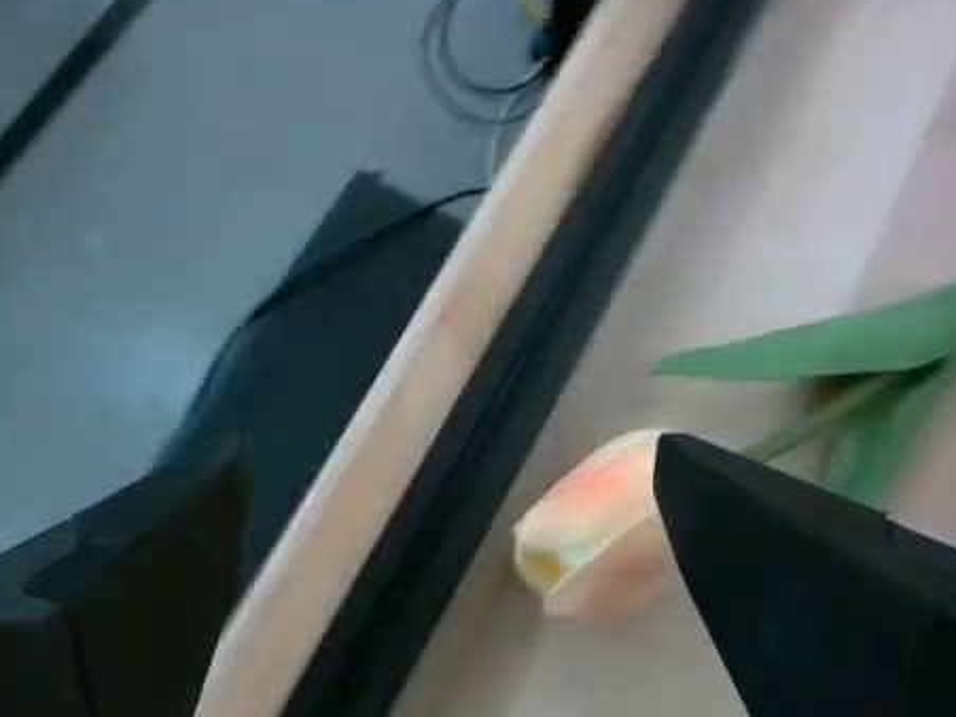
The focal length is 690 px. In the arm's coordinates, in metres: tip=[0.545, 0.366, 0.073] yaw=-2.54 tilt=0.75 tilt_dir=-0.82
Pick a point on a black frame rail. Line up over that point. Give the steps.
Black frame rail: at (562, 272)
Where the gripper would land: (473, 510)
Gap right in the image ≈ 0.025 m
Gap up in the image ≈ 0.056 m
Image right, in the arm's axes = (cos(yaw), sin(yaw)) = (cos(-2.54), sin(-2.54)) = (-0.824, -0.566)
Image up, in the arm's axes = (-sin(yaw), cos(yaw)) = (0.566, -0.824)
Move = gap right × image right + gap up × image up = 0.025 × (-0.824, -0.566) + 0.056 × (0.566, -0.824) = (0.011, -0.060) m
Target = tip + move = (0.545, 0.366) + (0.011, -0.060) = (0.556, 0.306) m
Distance to move = √(0.011² + (-0.060)²) = 0.061 m
Lined up before the move (within 0.02 m)? 0.061 ≥ 0.02, so no
